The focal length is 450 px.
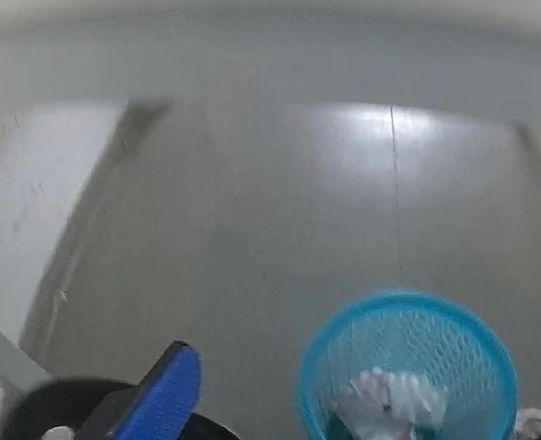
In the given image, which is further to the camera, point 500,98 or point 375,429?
point 375,429

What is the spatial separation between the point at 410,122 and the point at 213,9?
1.18 meters

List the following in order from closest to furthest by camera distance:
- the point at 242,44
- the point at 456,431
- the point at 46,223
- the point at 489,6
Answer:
1. the point at 489,6
2. the point at 242,44
3. the point at 456,431
4. the point at 46,223

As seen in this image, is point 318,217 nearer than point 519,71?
No

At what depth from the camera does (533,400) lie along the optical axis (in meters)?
0.65

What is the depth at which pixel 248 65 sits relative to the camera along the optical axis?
0.11m

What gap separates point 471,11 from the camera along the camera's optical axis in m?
0.09

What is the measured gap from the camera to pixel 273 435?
2.191ft

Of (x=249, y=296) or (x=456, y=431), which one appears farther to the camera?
(x=249, y=296)

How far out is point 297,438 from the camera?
0.66 meters

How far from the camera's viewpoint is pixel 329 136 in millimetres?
1150

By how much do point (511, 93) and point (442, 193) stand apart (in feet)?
3.13

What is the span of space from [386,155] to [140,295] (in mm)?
675

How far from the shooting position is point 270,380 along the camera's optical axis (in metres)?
0.73

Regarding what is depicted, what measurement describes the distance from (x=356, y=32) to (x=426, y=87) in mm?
26

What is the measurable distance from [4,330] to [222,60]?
0.77 meters

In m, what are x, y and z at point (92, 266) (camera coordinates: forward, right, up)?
(0.906, -0.388, -0.096)

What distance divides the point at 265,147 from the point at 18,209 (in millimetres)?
628

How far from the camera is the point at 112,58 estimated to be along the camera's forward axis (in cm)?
11.2

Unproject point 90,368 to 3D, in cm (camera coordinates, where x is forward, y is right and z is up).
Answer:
(75.6, -34.7, -26.7)

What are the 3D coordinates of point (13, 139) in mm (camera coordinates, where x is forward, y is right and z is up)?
(680, -457, 134)

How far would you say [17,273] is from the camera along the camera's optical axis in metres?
0.72

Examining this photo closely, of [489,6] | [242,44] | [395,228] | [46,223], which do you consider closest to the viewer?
[489,6]
